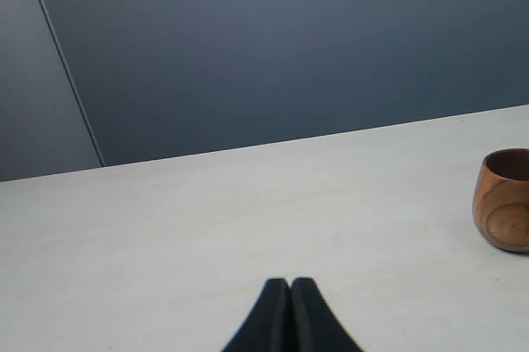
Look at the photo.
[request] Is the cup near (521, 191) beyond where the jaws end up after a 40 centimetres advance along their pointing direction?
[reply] no
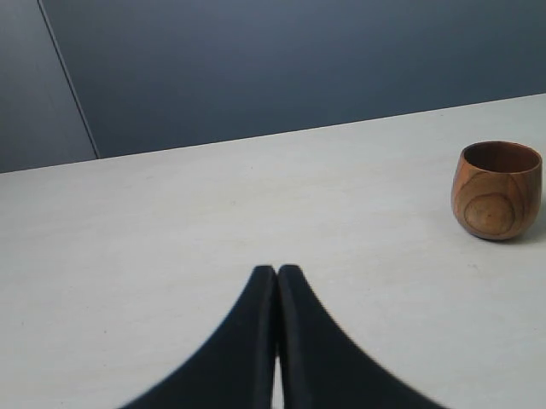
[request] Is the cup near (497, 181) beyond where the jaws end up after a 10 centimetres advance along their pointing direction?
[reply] yes
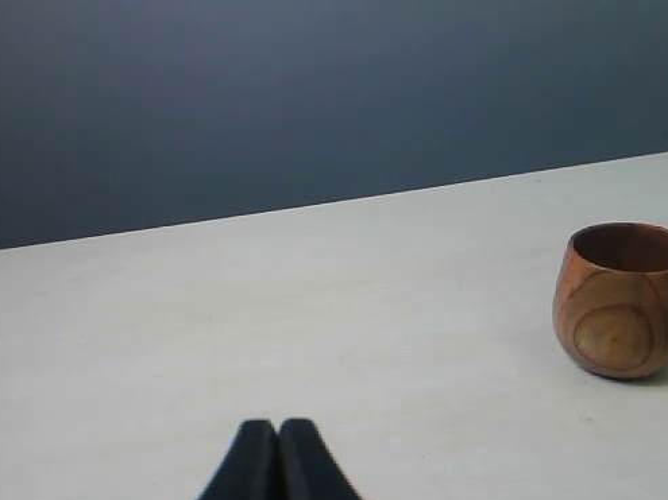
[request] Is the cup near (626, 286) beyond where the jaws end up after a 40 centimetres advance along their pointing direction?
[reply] no
